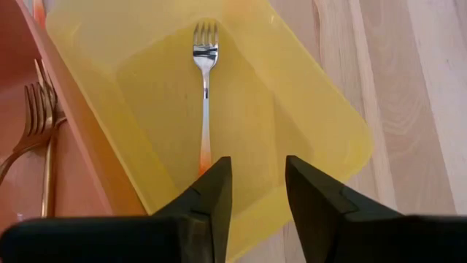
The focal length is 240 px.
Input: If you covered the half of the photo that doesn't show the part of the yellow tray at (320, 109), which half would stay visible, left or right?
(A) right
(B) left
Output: A
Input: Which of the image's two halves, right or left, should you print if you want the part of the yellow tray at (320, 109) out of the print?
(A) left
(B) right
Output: A
